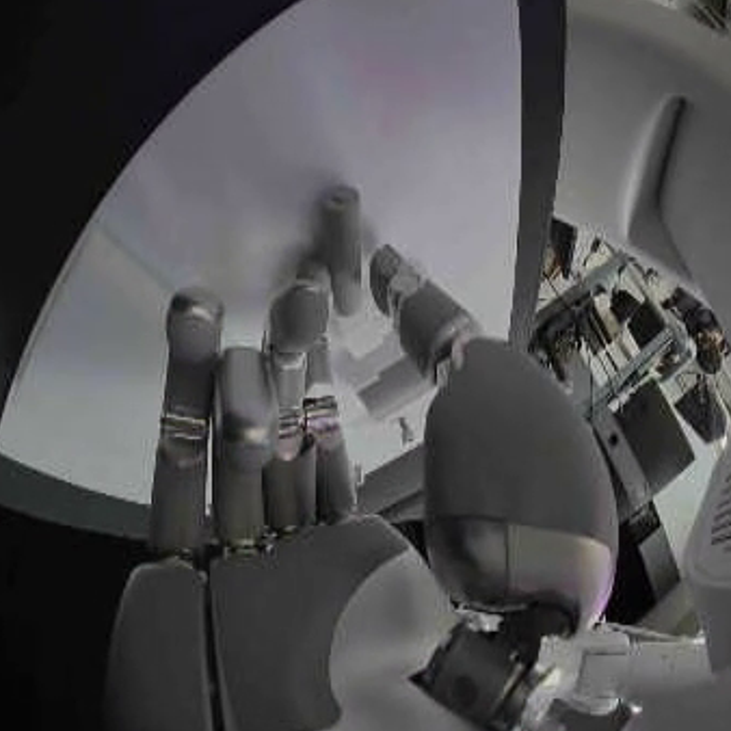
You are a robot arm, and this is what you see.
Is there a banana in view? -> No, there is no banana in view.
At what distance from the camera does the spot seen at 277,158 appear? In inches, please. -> Approx. 3.4 in
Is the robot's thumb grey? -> Yes, it's grey.
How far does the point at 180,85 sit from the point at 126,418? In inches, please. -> Approx. 5.9 in
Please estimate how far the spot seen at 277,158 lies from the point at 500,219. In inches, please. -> Approx. 4.7 in
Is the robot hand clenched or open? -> The robot hand is open, with its fingers extended.
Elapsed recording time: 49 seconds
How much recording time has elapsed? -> The elapsed recording time is 49 seconds.
